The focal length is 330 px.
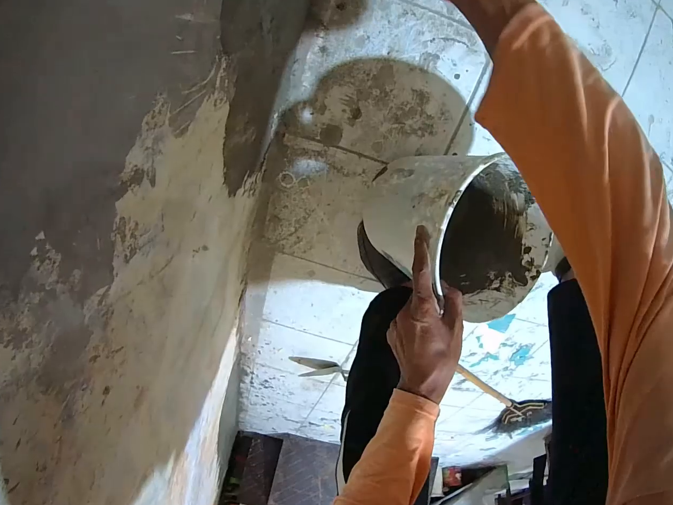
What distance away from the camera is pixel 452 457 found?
5.997ft

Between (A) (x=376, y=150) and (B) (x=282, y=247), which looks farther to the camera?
(B) (x=282, y=247)

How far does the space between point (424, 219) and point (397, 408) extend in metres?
0.23

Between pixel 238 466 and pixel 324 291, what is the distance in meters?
1.55

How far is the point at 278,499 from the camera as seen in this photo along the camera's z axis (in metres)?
1.50

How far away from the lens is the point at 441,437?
61.20 inches

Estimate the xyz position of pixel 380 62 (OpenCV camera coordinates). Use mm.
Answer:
(73, -323, 495)

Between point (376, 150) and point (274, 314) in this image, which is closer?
point (376, 150)

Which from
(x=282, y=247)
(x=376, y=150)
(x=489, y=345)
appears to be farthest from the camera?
(x=489, y=345)

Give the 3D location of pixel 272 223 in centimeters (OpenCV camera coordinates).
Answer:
(-14.3, -6.4, 73.4)

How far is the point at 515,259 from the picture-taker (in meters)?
0.49

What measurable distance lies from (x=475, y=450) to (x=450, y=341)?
194.2 cm

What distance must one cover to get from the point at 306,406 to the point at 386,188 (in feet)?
4.08

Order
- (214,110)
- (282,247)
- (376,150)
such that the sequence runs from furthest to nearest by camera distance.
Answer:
(282,247) → (376,150) → (214,110)

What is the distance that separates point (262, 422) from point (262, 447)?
0.20 m

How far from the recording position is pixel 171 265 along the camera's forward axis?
285 millimetres

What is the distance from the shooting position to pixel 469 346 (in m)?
0.95

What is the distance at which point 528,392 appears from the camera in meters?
1.23

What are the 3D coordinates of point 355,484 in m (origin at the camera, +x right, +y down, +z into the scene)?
(0.020, 0.275, 0.320)

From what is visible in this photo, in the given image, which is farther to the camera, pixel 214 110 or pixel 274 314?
pixel 274 314

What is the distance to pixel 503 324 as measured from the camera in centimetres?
86.6

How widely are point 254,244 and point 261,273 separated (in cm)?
10.7

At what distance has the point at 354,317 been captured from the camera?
2.988ft
